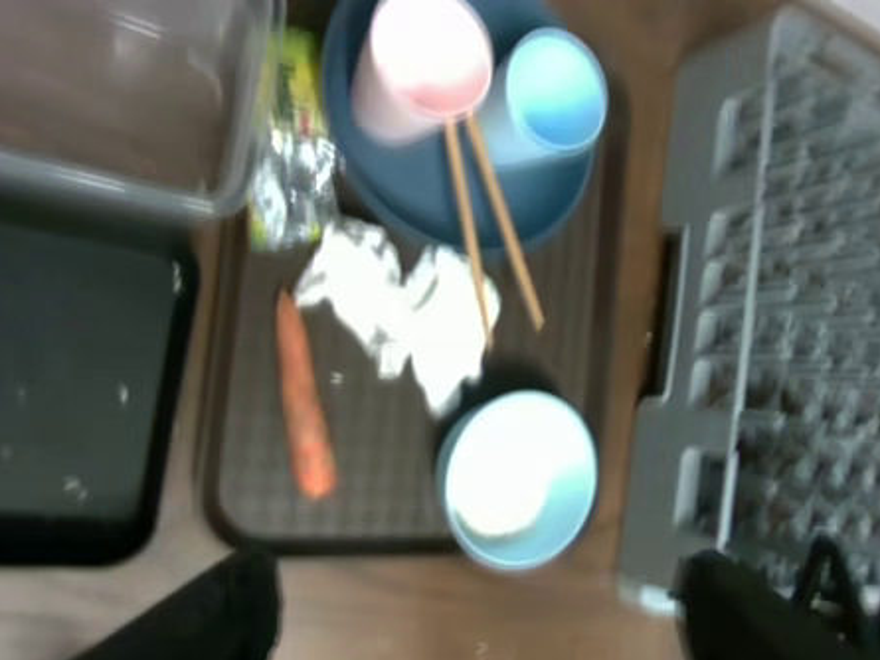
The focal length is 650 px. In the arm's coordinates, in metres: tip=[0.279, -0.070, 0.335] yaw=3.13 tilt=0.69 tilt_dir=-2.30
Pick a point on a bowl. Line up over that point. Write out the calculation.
Bowl: at (519, 465)
Going straight down, the gripper lands at: (209, 432)
Offset right in the image ~ 0.216 m
Offset up in the image ~ -0.028 m
Image right, in the arm's axes = (cos(yaw), sin(yaw)) = (cos(3.13), sin(3.13)) = (-1.000, 0.012)
Image up, in the arm's axes = (-sin(yaw), cos(yaw)) = (-0.012, -1.000)
Move = offset right * image right + offset up * image up = 0.216 * (-1.000, 0.012) + (-0.028) * (-0.012, -1.000) = (-0.216, 0.031) m
Target = tip + move = (0.279, -0.070) + (-0.216, 0.031) = (0.063, -0.039) m
Length of the move = sqrt((-0.216)**2 + 0.031**2) = 0.218 m
Lined up already (within 0.02 m)? 0.218 >= 0.02, so no
